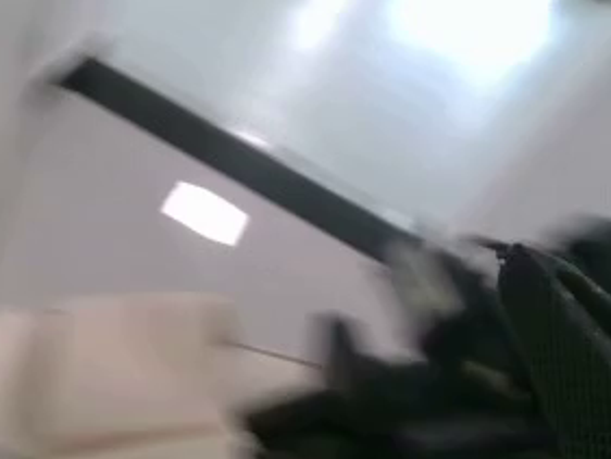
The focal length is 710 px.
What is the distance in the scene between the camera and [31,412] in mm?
286

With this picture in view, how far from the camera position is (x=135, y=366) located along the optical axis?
12.38 inches

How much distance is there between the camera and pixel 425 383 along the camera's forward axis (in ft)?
1.071

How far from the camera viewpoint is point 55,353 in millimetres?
311

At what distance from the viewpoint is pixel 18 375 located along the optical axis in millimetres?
300

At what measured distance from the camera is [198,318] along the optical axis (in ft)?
1.149

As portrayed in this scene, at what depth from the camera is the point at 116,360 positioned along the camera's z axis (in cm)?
31.5

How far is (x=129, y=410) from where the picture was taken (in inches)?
11.66

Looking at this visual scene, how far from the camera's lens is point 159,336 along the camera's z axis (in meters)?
0.332
